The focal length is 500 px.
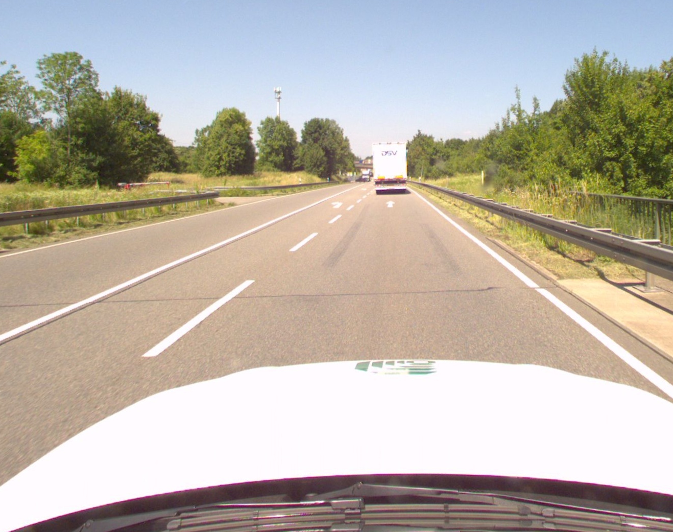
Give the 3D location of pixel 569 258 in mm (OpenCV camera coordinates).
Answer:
(3717, -107, 7647)

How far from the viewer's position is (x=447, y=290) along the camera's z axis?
6.49 meters

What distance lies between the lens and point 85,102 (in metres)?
39.8

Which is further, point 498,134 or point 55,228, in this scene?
point 498,134

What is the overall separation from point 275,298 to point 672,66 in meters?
43.9

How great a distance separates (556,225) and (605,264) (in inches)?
49.4

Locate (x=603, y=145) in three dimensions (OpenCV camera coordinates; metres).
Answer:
(8.30, -3.60, 14.23)

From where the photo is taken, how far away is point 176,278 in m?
7.87

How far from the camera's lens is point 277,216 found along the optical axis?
751 inches

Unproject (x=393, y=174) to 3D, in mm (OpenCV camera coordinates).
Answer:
(4376, -6857, 36793)

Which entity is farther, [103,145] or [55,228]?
[103,145]

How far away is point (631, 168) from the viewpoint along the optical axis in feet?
45.3

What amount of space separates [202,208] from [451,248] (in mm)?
16274

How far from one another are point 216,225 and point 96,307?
10298 mm

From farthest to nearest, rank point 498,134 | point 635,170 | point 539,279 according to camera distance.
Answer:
point 498,134
point 635,170
point 539,279

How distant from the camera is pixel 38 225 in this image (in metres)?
13.8

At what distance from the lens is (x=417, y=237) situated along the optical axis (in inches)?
462

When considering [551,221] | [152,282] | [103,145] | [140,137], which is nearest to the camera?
[152,282]

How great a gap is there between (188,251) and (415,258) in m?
4.78

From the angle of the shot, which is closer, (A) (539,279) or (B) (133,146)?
(A) (539,279)

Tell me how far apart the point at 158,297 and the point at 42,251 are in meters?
6.24

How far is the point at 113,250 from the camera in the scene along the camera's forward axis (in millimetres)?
11222

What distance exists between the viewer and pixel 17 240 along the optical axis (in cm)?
1228
